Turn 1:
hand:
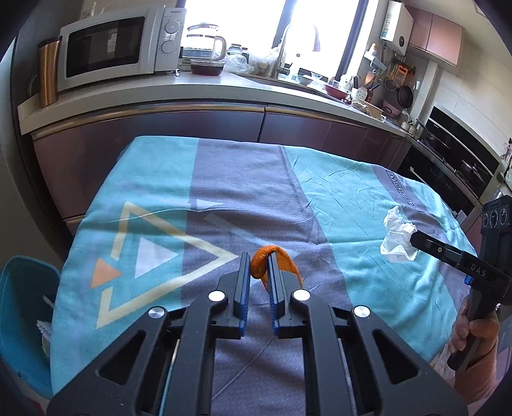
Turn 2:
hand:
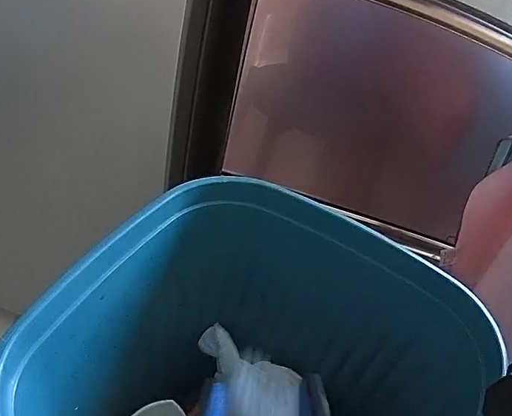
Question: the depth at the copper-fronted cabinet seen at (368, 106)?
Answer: Roughly 54.5 cm from the viewpoint.

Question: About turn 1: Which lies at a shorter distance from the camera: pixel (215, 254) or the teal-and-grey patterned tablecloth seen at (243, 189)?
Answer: Pixel (215, 254), it seems.

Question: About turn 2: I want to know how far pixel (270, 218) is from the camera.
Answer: About 24.8 cm from the camera.

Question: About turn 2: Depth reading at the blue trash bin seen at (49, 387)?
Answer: 17.3 cm.

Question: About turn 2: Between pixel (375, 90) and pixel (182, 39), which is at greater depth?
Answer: I think pixel (375, 90).

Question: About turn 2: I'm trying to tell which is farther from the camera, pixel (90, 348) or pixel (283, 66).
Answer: Pixel (283, 66).

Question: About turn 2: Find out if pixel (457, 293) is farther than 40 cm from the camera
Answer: No.

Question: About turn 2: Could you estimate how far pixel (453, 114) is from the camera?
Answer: 52.0 cm.

